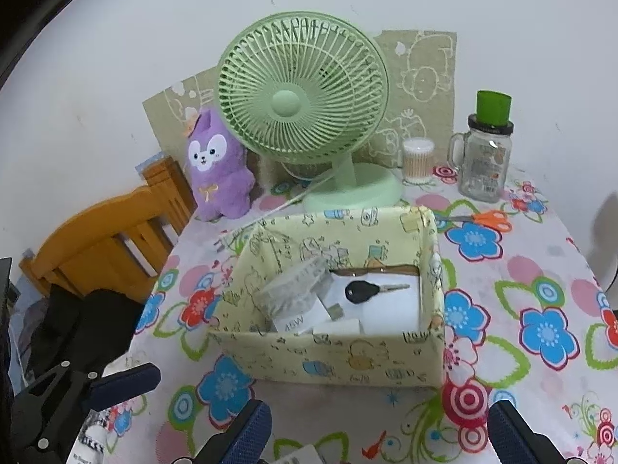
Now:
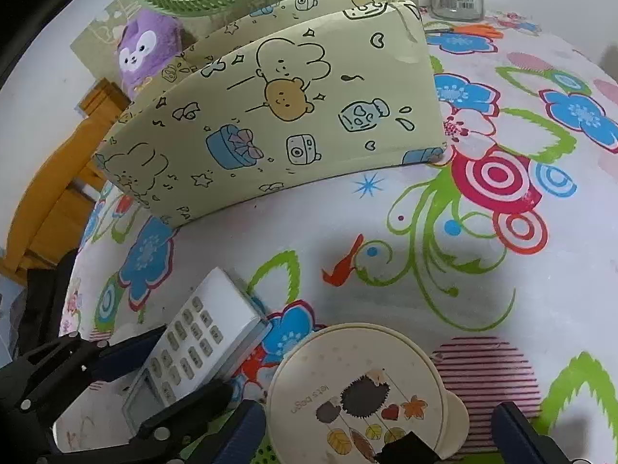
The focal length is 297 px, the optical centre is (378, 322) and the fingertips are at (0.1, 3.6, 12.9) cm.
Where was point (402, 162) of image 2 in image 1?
[414, 387]
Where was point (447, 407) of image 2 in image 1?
out of view
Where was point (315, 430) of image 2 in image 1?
out of view
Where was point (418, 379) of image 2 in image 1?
out of view
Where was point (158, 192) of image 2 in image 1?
[254, 366]
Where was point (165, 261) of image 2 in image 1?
[245, 403]
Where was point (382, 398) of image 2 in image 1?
out of view
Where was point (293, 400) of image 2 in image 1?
out of view
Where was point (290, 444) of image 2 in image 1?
out of view
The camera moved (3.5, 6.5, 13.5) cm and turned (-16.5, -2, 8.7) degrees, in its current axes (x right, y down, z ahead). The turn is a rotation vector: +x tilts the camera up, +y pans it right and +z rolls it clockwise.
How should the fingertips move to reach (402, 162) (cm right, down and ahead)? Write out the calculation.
Match in image 1: (414, 387)
Lens distortion: too large to triangulate
Depth by eye ≈ 15.4 cm
Right of the camera ≈ 1.4 cm
Down from the camera ≈ -9.2 cm
Offset = (right, down, depth) - fingertips = (1.4, -9.2, 15.4) - (0.1, 3.6, 12.9) = (1.3, -12.8, 2.5) cm
Between the fingers? no
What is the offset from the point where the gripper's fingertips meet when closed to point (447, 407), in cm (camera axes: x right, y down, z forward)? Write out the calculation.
Match in image 1: out of view, so can't triangulate
Depth by eye ≈ 11.0 cm
Right of the camera ≈ 2.7 cm
Down from the camera ≈ 3.3 cm
Offset = (right, down, depth) - fingertips = (2.7, 3.3, 11.0) - (0.1, 3.6, 12.9) = (2.6, -0.3, -1.9) cm
Between the fingers? maybe
